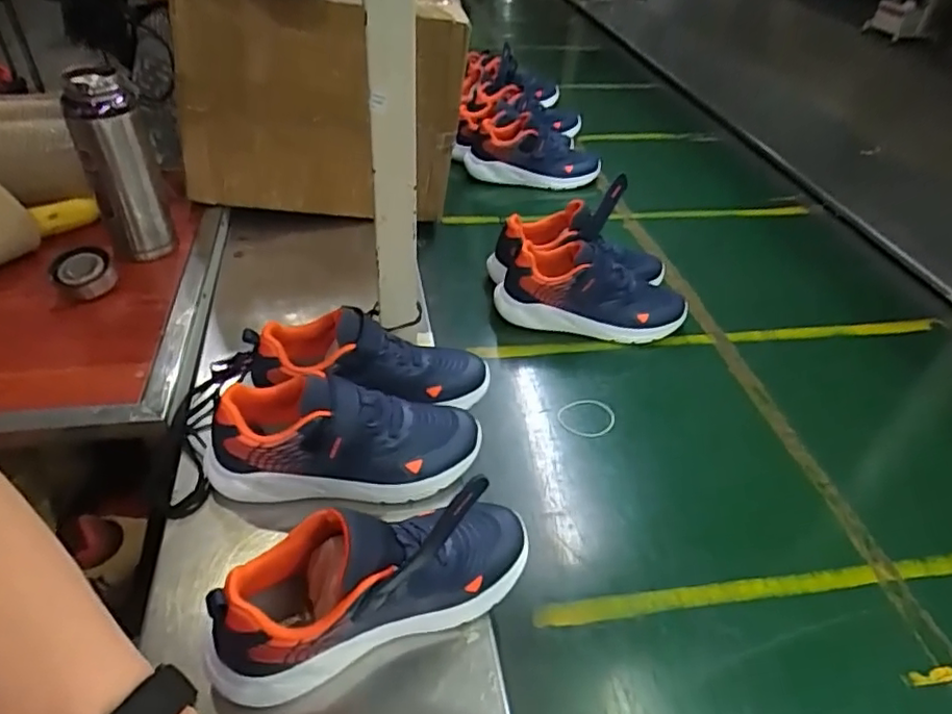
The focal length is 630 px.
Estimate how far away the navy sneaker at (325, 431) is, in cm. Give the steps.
Edge pixels: (206, 440), (482, 438)
Real size across the line of sight: about 25.1 cm
Apparent size = sqrt((482 - 206)^2 + (440 - 438)^2) = 276 px
Depth = focal length * real size / apparent size = 630 * 25.1 / 276 = 57.3 cm
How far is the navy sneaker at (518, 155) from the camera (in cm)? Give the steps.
Edge pixels: (453, 147), (601, 162)
Real size across the line of sight: about 26.7 cm
Apparent size = sqrt((601 - 453)^2 + (162 - 147)^2) = 149 px
Depth = focal length * real size / apparent size = 630 * 26.7 / 149 = 112.9 cm
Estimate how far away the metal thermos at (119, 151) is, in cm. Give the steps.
Edge pixels: (85, 65), (154, 260)
Real size across the line of sight: about 25.2 cm
Apparent size = sqrt((154 - 85)^2 + (260 - 65)^2) = 207 px
Depth = focal length * real size / apparent size = 630 * 25.2 / 207 = 76.7 cm
